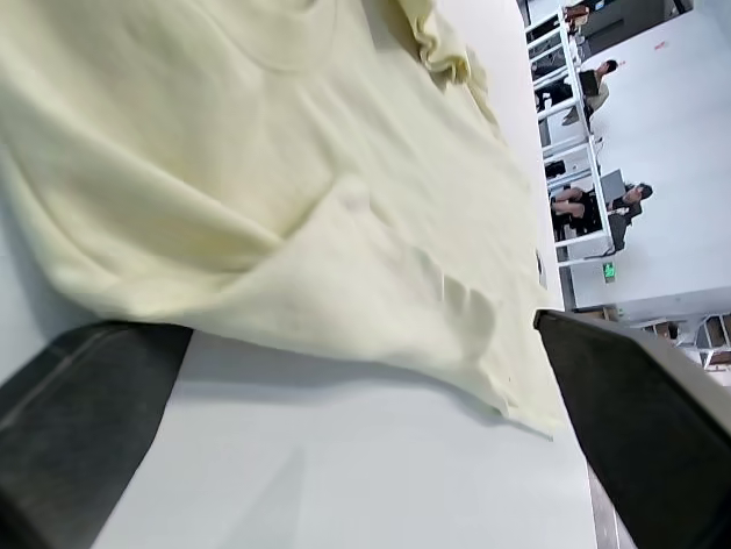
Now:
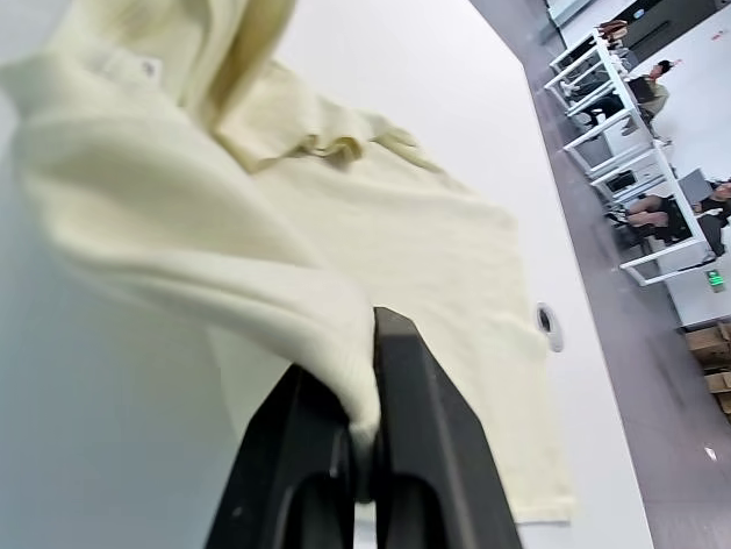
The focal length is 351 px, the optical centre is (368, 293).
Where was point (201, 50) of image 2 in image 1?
out of view
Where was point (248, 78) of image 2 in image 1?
out of view
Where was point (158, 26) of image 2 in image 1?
out of view
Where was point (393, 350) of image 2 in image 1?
on the gripper
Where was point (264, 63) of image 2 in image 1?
out of view
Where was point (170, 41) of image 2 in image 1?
out of view
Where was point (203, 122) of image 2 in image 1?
out of view
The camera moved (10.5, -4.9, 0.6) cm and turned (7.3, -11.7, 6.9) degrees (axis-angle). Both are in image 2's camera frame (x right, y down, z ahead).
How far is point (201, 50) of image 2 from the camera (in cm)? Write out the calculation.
Same point in image 1: out of view, so can't triangulate
Depth ~ 17.7 cm
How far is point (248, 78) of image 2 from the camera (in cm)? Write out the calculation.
Same point in image 1: out of view, so can't triangulate
Depth ~ 20.6 cm
